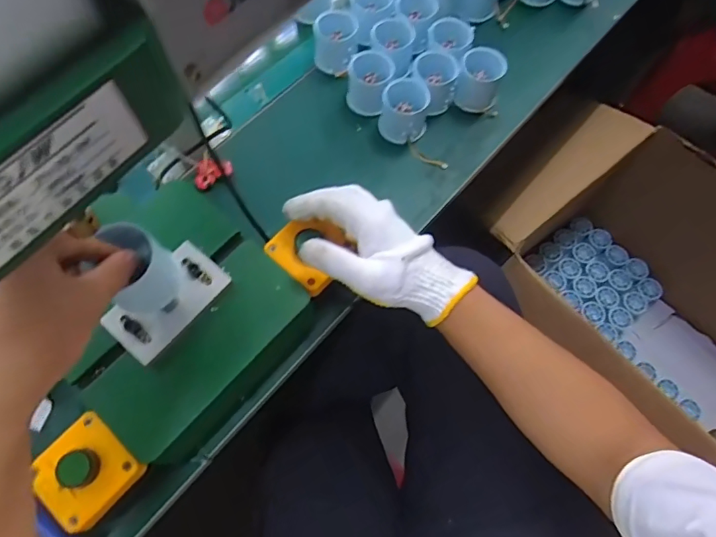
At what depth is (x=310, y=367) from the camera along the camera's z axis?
575 millimetres

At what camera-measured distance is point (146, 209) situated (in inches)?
19.35

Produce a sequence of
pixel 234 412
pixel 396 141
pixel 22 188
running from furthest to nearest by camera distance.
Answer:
pixel 396 141 → pixel 234 412 → pixel 22 188

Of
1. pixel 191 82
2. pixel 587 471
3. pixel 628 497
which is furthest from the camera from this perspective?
pixel 587 471

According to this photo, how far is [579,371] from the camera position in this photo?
0.438 m

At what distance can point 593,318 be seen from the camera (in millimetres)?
1185

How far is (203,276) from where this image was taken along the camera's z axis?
1.402 ft

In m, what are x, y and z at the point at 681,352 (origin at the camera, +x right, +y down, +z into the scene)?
(0.857, 0.222, 1.270)

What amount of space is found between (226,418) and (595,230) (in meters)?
1.137

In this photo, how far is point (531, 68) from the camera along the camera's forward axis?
64.0 cm

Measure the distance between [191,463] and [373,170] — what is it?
1.192 feet

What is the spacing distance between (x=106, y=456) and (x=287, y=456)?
240 mm

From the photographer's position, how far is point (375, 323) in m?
0.545

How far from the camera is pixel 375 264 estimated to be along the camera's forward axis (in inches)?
16.29

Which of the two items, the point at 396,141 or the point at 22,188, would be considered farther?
the point at 396,141

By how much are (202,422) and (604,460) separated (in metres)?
0.357

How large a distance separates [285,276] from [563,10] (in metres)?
0.565

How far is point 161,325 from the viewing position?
412mm

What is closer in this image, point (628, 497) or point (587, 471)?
point (628, 497)

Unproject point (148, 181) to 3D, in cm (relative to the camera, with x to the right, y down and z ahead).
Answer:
(-23.1, -9.6, 52.9)

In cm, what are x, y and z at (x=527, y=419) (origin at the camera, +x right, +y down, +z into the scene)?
(15.7, 13.9, 44.3)

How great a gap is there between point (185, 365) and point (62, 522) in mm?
142

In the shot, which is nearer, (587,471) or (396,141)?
(587,471)
